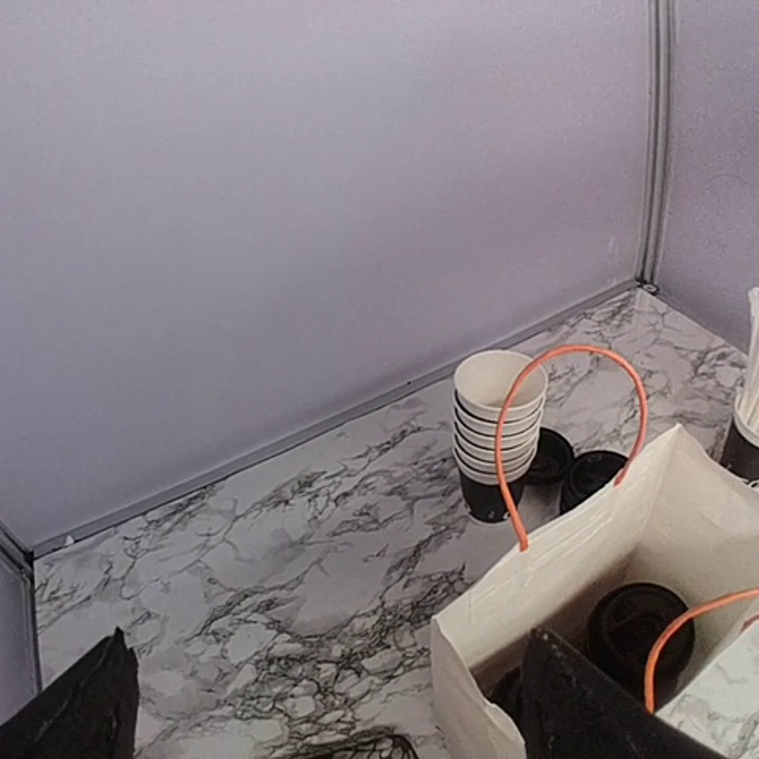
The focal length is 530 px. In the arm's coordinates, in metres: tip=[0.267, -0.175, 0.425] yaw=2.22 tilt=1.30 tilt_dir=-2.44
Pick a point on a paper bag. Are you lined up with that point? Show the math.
Paper bag: at (683, 528)
Where the gripper would land if lowered straight down: below the picture
Error right in the picture: about 0.218 m
Error up in the picture: about 0.138 m
Picture right, in the arm's axes = (cos(yaw), sin(yaw)) = (cos(2.22), sin(2.22)) = (-0.605, 0.797)
Picture up, in the arm's axes = (-sin(yaw), cos(yaw)) = (-0.797, -0.605)
Move = error right * picture right + error up * picture up = 0.218 * (-0.605, 0.797) + 0.138 * (-0.797, -0.605) = (-0.242, 0.090) m
New position = tip + move = (0.267, -0.175) + (-0.242, 0.090) = (0.025, -0.085) m
Distance to move = sqrt((-0.242)^2 + 0.090^2) = 0.258 m
Lined up (within 0.02 m)? 0.258 >= 0.02, so no
